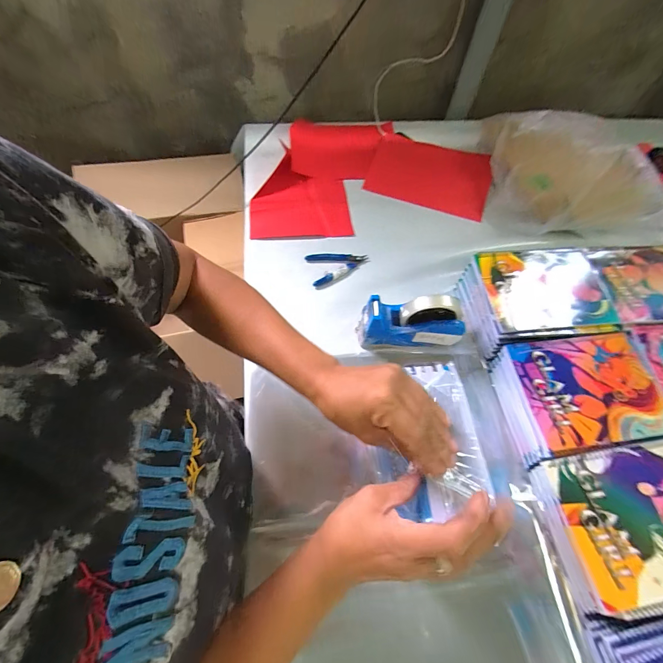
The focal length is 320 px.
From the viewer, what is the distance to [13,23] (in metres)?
0.680

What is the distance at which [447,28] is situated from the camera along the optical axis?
74.4cm

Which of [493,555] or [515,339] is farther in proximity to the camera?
[515,339]

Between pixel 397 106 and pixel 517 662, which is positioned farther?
pixel 397 106

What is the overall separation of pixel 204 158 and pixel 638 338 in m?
0.989

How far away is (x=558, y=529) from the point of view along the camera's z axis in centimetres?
40.8

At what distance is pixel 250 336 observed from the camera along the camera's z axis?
0.311 m

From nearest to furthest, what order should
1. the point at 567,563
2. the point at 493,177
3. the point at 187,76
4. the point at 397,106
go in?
the point at 567,563 < the point at 493,177 < the point at 187,76 < the point at 397,106

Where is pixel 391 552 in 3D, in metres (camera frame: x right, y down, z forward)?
(0.042, 0.153, 0.218)

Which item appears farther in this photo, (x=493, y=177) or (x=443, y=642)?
(x=493, y=177)

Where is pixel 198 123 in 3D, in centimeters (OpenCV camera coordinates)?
(-37.3, -58.2, 88.4)

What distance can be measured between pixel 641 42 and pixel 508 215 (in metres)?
0.722

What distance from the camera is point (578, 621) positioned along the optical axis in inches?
14.75

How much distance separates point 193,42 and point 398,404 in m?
1.015

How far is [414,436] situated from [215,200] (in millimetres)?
778

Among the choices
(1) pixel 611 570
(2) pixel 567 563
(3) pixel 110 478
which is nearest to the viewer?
(3) pixel 110 478

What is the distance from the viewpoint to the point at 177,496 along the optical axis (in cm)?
21.3

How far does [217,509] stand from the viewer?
26.4cm

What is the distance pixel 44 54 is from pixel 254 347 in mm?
971

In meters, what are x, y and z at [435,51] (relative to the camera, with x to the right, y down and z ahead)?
(0.258, -0.696, 0.785)

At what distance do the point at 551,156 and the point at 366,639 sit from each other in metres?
0.857

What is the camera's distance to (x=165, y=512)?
199 mm

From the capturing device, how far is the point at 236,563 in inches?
11.16
